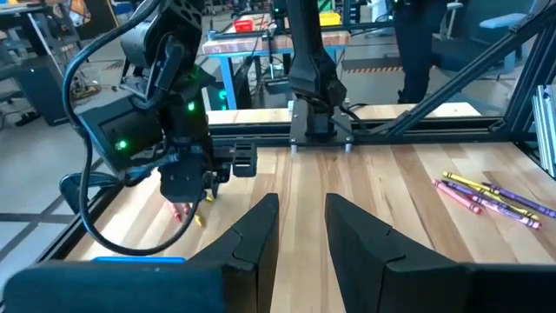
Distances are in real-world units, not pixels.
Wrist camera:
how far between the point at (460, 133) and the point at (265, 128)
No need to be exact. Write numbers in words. Thirty-nine centimetres
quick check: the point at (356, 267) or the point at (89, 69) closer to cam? The point at (356, 267)
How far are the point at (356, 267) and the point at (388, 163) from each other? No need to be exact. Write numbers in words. Forty-seven centimetres
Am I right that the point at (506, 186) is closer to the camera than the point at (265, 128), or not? Yes
